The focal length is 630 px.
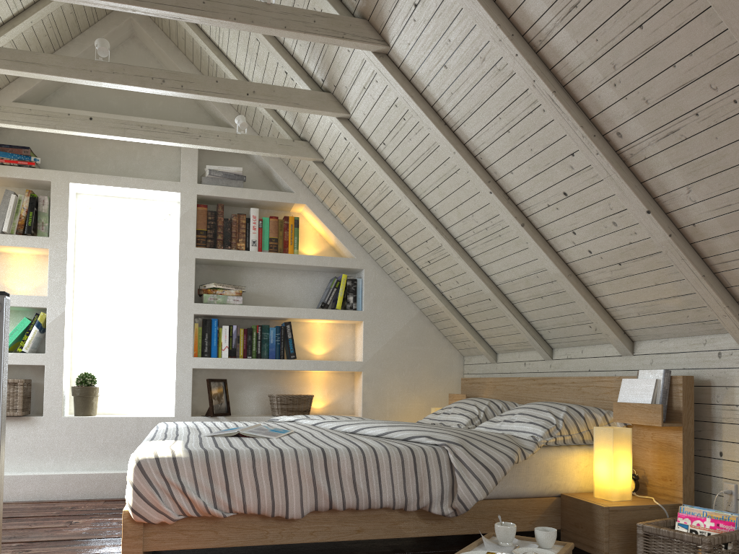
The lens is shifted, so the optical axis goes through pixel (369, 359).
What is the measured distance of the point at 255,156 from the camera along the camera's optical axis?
13.0ft

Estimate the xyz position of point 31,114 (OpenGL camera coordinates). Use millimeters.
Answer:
(-1631, 1183, -3062)

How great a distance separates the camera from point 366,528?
7.00 ft

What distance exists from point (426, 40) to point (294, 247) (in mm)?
1989

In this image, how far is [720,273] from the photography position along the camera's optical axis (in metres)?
1.94

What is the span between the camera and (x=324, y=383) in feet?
13.6

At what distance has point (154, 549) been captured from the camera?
76.8 inches

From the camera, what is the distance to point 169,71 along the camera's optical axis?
8.72ft

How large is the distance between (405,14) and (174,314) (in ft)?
7.90

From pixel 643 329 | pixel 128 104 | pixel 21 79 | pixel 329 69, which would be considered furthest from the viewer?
pixel 128 104

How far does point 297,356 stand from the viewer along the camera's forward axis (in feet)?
13.5

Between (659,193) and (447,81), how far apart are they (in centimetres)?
82

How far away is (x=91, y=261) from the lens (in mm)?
3879

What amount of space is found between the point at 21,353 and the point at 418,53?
2.67 m

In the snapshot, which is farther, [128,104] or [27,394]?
[128,104]

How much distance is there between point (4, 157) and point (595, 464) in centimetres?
341

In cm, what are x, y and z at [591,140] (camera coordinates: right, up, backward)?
(65, 64, -186)

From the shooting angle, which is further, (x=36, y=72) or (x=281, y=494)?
(x=36, y=72)

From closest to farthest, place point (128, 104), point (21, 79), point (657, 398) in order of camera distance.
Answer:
point (657, 398) < point (21, 79) < point (128, 104)

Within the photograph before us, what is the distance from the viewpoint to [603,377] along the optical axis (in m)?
2.59

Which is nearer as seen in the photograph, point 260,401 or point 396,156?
point 396,156

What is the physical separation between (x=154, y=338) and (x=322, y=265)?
1172 millimetres

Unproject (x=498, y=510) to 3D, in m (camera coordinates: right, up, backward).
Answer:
(0.46, -0.54, -2.26)
